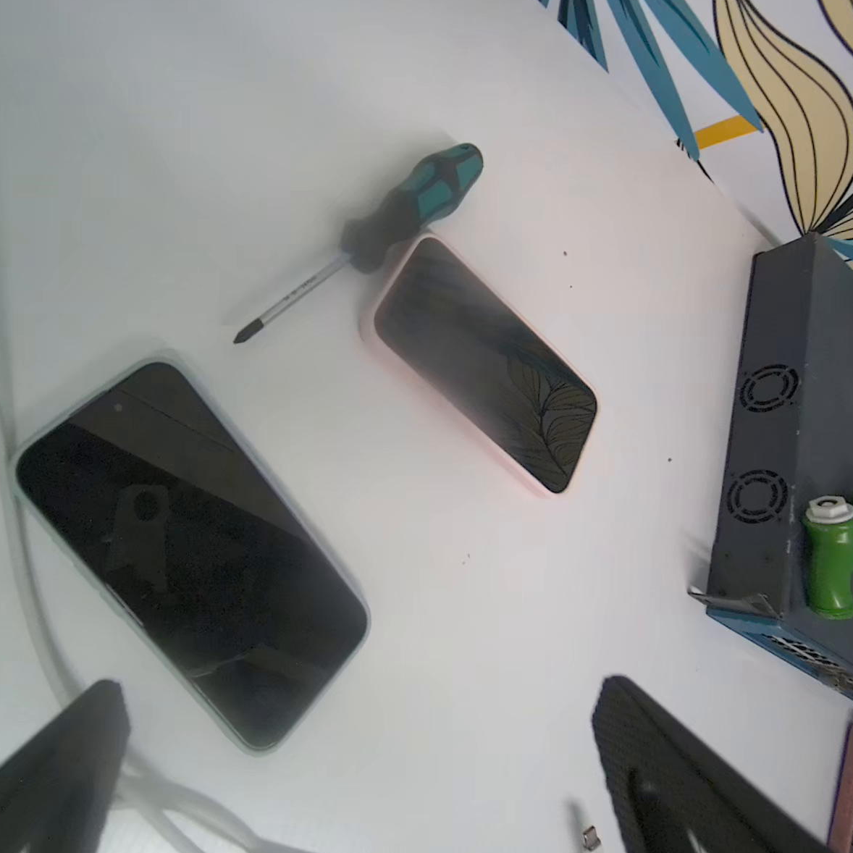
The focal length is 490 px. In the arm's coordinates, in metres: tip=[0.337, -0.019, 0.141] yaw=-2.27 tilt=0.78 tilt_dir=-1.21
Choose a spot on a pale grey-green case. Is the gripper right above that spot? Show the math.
Pale grey-green case: at (192, 552)
Spot straight below the gripper: (232, 607)
Error right in the picture ≈ -0.017 m
Error up in the picture ≈ 0.021 m
Picture right, in the arm's axes = (cos(yaw), sin(yaw)) = (cos(-2.27), sin(-2.27)) = (-0.644, -0.765)
Picture up, in the arm's axes = (-sin(yaw), cos(yaw)) = (0.765, -0.644)
Move = error right × picture right + error up × picture up = -0.017 × (-0.644, -0.765) + 0.021 × (0.765, -0.644) = (0.027, -0.001) m
Goal = tip + move = (0.337, -0.019) + (0.027, -0.001) = (0.364, -0.020) m
Length of the move = √(0.027² + (-0.001)²) = 0.027 m
Lined up (within 0.02 m)? 0.027 ≥ 0.02, so no
